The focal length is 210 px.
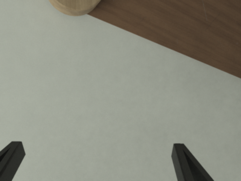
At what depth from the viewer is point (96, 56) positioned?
0.714ft

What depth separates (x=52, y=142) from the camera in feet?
0.713

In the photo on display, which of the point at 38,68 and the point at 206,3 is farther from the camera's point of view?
the point at 206,3

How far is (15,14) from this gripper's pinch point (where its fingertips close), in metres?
0.160

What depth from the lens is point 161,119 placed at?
0.829 feet

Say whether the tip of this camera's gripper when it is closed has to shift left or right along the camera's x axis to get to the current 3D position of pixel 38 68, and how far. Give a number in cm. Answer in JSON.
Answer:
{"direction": "left", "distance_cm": 6.9}

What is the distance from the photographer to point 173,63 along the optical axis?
0.806ft

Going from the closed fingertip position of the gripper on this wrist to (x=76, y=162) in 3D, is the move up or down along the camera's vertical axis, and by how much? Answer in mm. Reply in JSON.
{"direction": "down", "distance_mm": 53}

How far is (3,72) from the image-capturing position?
19.4 centimetres

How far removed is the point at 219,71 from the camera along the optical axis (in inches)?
10.54

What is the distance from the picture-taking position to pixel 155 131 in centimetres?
25.3

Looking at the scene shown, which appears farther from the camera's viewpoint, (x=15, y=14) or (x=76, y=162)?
(x=76, y=162)

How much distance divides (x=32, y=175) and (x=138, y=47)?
0.176m

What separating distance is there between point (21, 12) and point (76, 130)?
4.97 inches

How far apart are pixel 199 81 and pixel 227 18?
0.083 m

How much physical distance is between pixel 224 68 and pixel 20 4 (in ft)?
0.792

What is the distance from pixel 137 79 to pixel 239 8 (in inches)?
6.21

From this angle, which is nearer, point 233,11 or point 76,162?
point 76,162

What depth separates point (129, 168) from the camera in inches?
9.83

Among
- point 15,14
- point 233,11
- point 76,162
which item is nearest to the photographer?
point 15,14

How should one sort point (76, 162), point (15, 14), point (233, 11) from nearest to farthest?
point (15, 14), point (76, 162), point (233, 11)

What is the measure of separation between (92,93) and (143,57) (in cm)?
6.9

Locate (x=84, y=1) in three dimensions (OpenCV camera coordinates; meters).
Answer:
(-0.031, -0.076, 0.177)

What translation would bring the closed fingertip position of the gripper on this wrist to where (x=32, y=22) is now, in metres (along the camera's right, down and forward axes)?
(-0.072, -0.089, 0.102)

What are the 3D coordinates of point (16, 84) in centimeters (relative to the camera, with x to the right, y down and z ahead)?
(-9.9, -0.6, 19.9)

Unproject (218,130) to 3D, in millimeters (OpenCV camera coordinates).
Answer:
(133, 54, 282)

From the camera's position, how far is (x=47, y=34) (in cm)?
20.0
